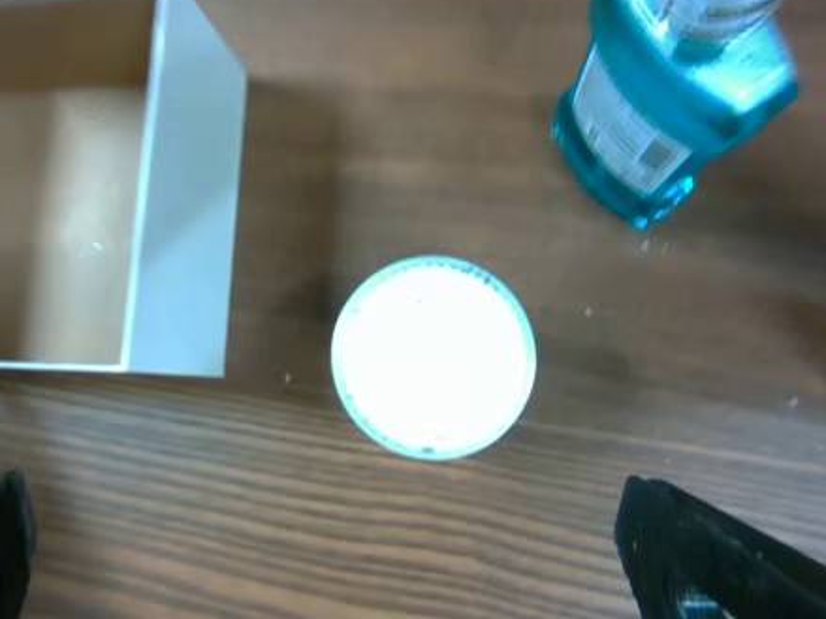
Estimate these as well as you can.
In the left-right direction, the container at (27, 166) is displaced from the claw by 20.7 cm to the left.
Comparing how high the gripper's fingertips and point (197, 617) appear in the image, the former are higher.
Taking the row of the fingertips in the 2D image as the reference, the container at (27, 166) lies above it.
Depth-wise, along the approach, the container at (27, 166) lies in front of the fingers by 31.8 cm.
